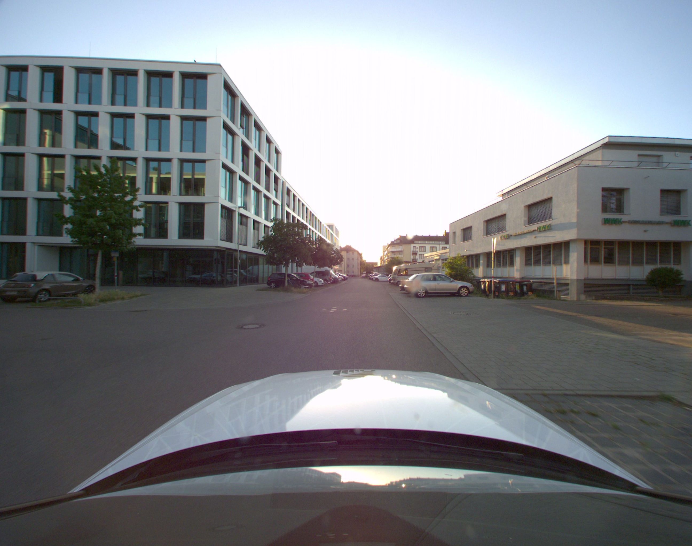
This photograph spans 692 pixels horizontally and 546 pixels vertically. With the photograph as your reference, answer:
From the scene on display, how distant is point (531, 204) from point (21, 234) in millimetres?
40723

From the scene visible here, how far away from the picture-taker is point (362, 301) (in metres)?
13.6

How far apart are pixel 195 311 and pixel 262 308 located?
252cm

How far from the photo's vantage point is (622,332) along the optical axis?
21.9ft

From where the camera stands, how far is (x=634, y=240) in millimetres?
17858

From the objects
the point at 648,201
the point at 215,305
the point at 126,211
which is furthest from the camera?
the point at 648,201

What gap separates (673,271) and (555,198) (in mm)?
7481

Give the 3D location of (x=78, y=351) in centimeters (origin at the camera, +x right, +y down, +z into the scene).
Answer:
(-536, 157, 510)

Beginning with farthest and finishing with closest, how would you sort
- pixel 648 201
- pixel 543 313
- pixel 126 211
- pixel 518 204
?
pixel 518 204
pixel 648 201
pixel 126 211
pixel 543 313

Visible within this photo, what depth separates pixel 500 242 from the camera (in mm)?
25113

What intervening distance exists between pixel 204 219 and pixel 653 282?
30.5 metres

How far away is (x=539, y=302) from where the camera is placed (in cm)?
1249

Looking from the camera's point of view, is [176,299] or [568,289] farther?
[568,289]

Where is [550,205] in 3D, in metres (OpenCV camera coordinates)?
(15.16, -4.93, 19.71)

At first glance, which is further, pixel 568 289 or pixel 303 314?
pixel 568 289

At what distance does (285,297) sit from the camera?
53.4 feet

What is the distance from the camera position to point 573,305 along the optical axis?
37.4ft

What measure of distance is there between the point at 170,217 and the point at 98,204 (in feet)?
23.5

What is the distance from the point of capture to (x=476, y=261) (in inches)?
1235

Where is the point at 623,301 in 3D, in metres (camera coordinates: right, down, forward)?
(14.42, 1.54, 13.68)

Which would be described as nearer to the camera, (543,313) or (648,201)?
(543,313)

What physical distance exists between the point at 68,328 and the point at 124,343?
128 inches

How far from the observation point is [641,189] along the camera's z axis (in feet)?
56.3
